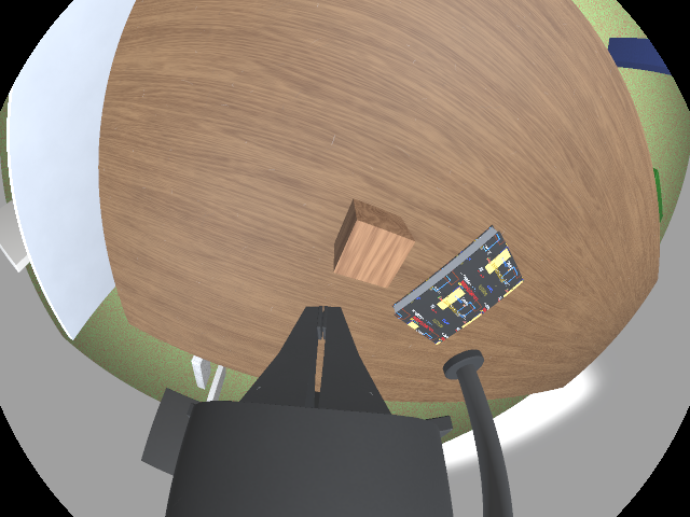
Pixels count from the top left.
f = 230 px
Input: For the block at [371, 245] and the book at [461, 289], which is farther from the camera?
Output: The book
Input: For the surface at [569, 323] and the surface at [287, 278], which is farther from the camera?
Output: The surface at [569, 323]
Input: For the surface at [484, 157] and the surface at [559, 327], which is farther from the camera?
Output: The surface at [559, 327]
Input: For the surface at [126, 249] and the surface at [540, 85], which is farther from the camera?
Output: The surface at [126, 249]
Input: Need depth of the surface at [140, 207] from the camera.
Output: ~8.6 in
